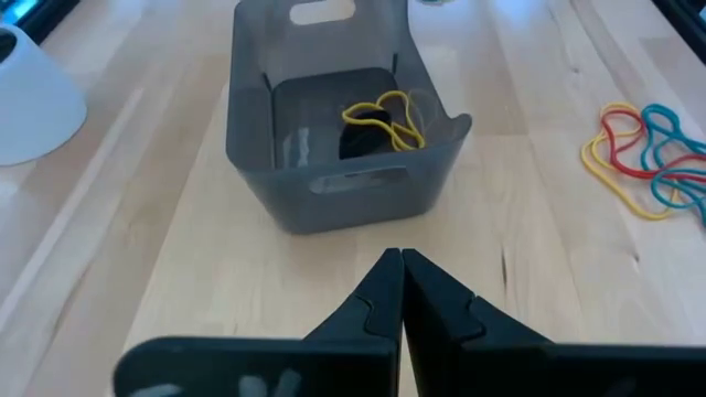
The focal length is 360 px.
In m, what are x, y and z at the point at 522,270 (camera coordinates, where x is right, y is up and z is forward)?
(0.108, -0.044, 0.231)

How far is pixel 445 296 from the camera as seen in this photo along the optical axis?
0.241ft

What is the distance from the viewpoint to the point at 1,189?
0.289m

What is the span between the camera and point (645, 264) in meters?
0.230

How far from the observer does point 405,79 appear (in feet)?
1.077

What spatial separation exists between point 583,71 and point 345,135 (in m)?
0.243

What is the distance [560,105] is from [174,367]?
0.361 meters

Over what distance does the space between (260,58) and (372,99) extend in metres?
0.112

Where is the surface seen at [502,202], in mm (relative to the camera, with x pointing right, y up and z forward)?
(107, 0, 262)

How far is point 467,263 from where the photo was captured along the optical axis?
23.6 cm

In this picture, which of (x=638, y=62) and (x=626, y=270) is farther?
(x=638, y=62)

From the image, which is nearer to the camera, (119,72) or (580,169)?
(580,169)

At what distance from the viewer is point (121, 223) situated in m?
0.266

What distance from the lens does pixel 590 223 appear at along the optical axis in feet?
0.815

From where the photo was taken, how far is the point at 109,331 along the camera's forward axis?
0.723 ft

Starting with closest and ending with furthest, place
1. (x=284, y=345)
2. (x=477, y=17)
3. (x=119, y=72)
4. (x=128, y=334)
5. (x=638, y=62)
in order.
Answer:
(x=284, y=345)
(x=128, y=334)
(x=638, y=62)
(x=119, y=72)
(x=477, y=17)

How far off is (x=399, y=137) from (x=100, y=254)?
0.239 meters
